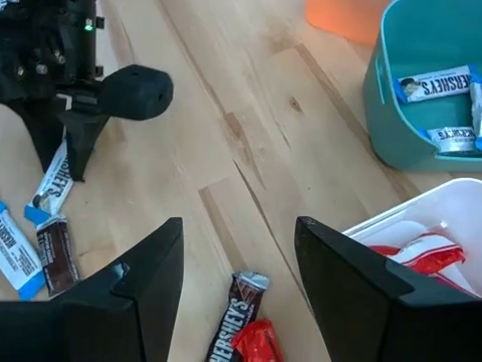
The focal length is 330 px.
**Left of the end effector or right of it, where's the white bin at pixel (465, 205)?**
right

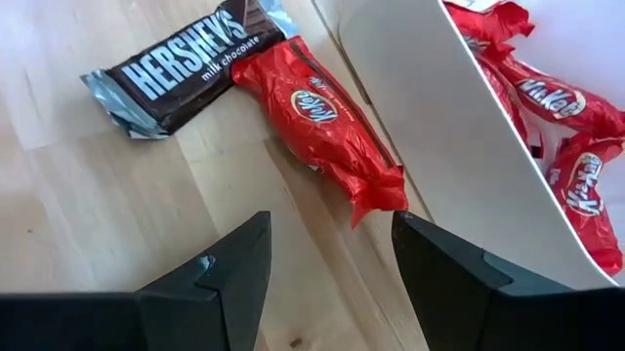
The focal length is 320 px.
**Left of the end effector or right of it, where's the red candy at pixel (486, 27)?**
right

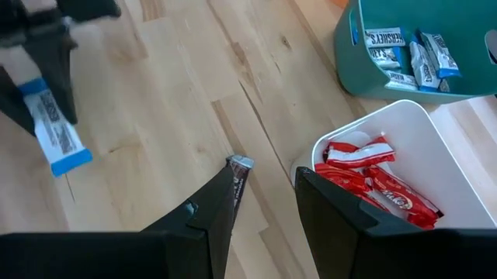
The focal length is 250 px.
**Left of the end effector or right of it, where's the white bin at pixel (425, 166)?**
right

